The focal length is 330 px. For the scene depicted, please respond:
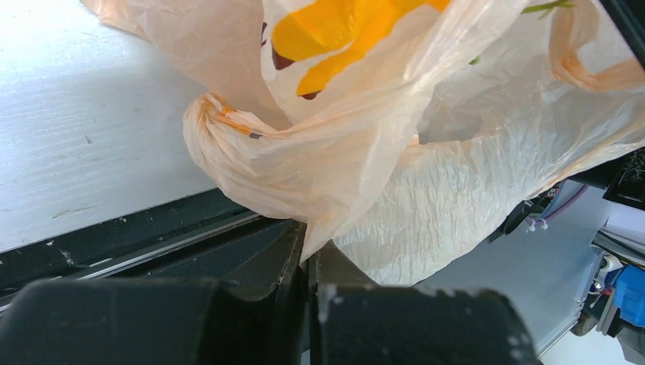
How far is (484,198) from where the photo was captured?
6.98 inches

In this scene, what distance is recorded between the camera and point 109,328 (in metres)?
0.030

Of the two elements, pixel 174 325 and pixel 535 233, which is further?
pixel 535 233

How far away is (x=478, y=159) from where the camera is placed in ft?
0.567

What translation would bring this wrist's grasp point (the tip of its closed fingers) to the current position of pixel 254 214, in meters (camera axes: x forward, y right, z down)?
(0.068, -0.039, 0.002)

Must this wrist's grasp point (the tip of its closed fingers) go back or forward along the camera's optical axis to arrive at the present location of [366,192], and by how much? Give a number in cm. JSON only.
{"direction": "back", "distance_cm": 4.7}

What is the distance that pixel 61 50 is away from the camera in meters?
0.136

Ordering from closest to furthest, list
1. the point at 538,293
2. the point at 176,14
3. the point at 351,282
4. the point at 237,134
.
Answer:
the point at 351,282 → the point at 237,134 → the point at 176,14 → the point at 538,293

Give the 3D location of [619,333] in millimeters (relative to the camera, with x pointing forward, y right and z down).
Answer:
(1217, 1116, 548)

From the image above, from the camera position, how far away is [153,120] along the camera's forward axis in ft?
0.534

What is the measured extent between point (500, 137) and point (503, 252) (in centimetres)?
31.5

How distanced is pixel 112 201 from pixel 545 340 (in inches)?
33.56

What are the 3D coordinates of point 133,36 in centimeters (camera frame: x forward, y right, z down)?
(14.7, -8.4, -6.7)

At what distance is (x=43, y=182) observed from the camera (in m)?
0.148

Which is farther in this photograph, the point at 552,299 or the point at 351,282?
the point at 552,299

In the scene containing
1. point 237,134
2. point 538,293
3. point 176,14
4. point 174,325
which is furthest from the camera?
point 538,293

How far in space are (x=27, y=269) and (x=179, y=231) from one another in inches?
2.74

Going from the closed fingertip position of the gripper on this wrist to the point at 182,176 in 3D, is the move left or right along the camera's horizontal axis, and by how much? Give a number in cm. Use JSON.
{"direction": "left", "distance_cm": 7.0}

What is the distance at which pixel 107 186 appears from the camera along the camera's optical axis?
16.2 cm

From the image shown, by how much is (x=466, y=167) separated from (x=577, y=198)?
46.0 centimetres

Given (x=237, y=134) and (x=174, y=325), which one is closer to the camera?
(x=174, y=325)

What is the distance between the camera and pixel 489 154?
0.567 ft

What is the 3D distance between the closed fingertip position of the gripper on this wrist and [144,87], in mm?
102

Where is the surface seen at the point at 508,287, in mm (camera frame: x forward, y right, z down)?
(477, 275, 147)

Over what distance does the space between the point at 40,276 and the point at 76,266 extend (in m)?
0.015

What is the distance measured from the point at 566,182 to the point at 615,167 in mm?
141

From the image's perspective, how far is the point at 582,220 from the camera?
55.3cm
